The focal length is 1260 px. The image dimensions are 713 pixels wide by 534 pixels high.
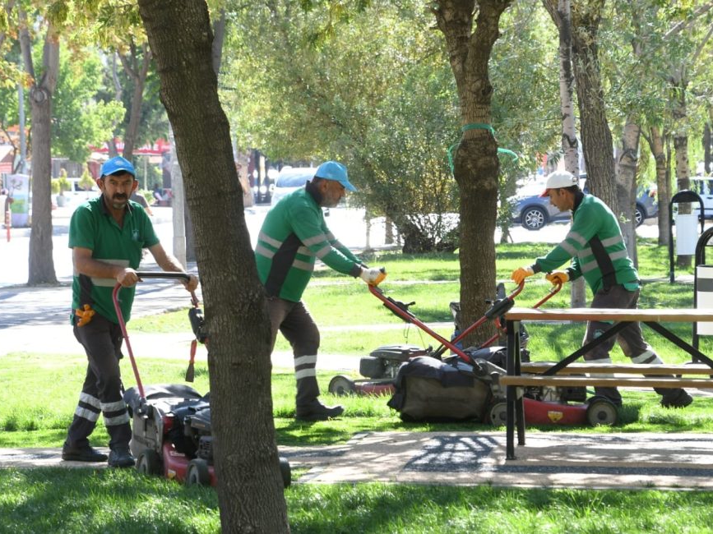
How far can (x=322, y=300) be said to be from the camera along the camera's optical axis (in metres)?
19.5

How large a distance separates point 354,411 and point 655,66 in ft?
41.7

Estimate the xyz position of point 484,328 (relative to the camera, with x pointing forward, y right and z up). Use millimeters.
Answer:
(10676, 1086, -519)

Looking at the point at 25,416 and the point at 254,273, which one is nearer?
the point at 254,273

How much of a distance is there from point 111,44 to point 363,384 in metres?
13.2

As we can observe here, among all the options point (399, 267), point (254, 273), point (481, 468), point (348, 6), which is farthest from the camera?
point (399, 267)

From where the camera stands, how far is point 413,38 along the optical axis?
29677mm

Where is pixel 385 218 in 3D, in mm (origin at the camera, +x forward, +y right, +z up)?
(34398, 784, 1310)

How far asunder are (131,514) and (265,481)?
4.54 feet

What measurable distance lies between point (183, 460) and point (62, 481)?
0.65m

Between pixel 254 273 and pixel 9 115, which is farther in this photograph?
pixel 9 115

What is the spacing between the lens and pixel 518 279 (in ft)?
27.7

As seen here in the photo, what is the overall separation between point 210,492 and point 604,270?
4027 mm

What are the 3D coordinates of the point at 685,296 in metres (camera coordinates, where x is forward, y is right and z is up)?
(16.98, 4.45, -0.41)

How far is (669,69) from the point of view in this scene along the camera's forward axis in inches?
871

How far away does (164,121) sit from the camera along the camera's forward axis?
74366 mm

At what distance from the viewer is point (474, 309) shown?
10.7 metres

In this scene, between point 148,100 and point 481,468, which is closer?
point 481,468

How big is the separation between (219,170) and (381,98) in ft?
88.7

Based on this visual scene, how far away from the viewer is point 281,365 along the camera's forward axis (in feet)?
43.8

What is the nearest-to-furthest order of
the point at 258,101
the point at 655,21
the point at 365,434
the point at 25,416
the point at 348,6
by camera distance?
1. the point at 365,434
2. the point at 25,416
3. the point at 348,6
4. the point at 655,21
5. the point at 258,101

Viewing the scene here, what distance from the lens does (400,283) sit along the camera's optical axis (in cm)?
2099

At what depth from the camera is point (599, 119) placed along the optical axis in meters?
15.4
